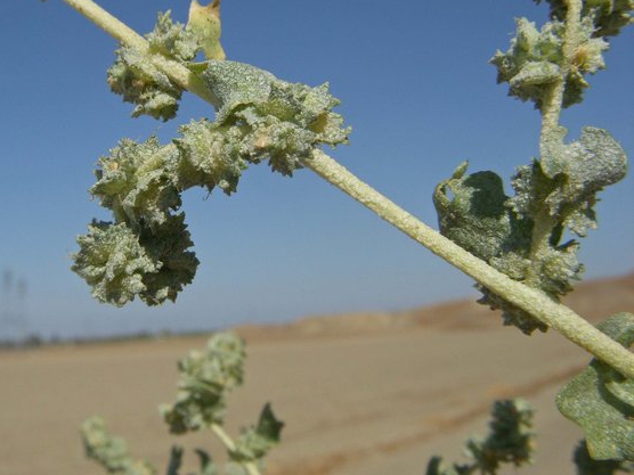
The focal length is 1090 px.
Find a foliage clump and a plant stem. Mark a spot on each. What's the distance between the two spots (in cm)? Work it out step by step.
Foliage clump: at (189, 162), depth ≈ 13.6 cm
Plant stem: at (371, 195), depth ≈ 13.4 cm
Offset across the image ≈ 2.3 cm
Depth offset = 13.6 - 13.4 = 0.2 cm
Straight-line distance = √(offset across the image² + depth offset²) = √(2.3² + 0.2²) = 2.3 cm
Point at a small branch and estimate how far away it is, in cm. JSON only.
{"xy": [558, 99], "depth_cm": 14.1}
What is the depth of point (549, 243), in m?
0.141
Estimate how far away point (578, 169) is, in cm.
13.7
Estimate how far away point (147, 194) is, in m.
0.140
